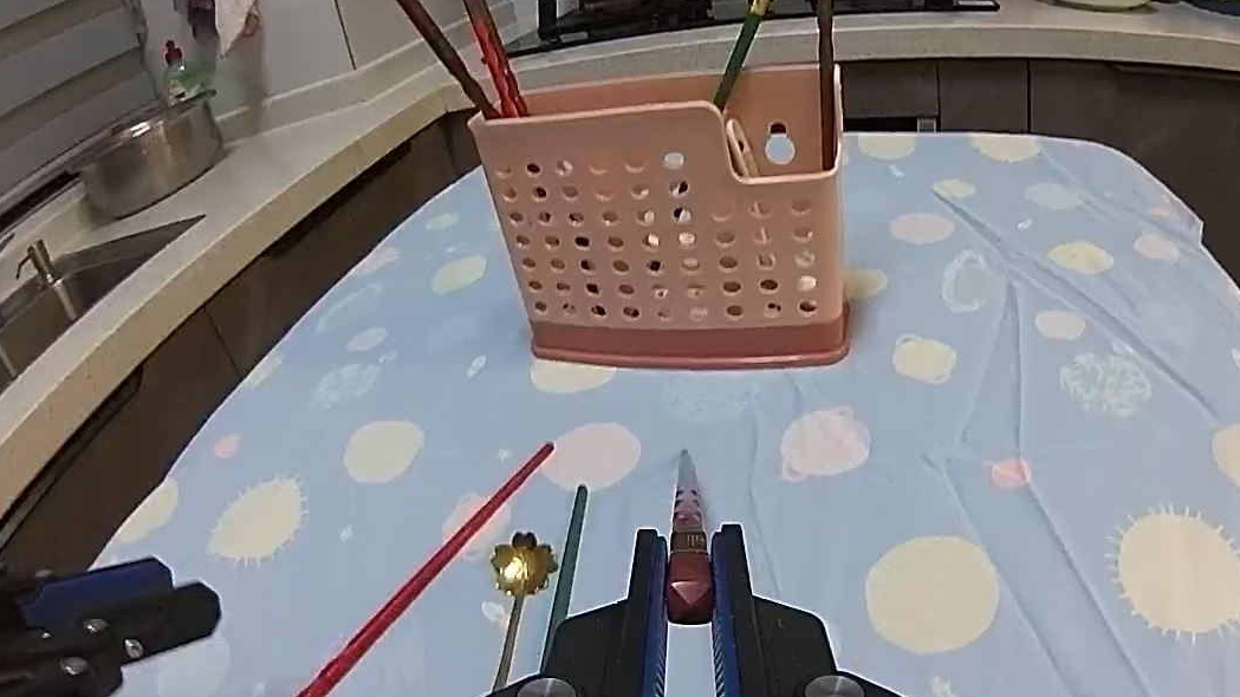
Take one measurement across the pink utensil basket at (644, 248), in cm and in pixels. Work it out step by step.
True size ≈ 16.0 cm
Edge pixels: (654, 76), (666, 366)
Size in the image = √((666 - 654)² + (366 - 76)²) = 290 px
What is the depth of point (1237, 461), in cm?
27.4
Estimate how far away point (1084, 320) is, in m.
0.377
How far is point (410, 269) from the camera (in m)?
0.565
